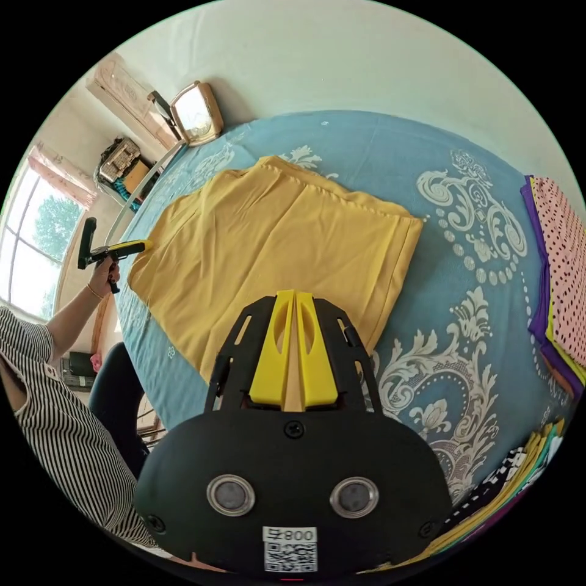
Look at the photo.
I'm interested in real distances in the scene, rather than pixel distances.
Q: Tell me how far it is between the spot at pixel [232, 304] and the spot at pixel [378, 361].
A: 0.207 meters
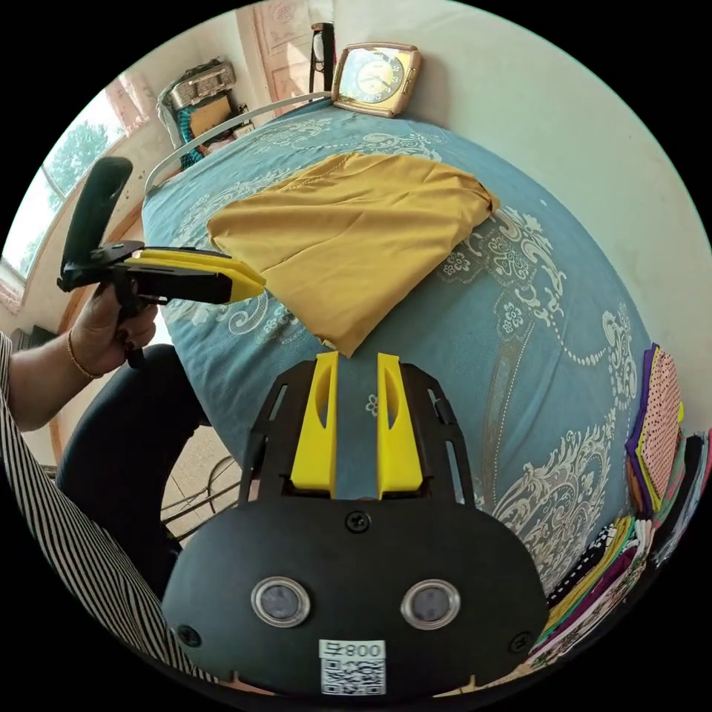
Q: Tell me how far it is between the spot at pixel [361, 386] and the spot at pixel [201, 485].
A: 1.264 meters
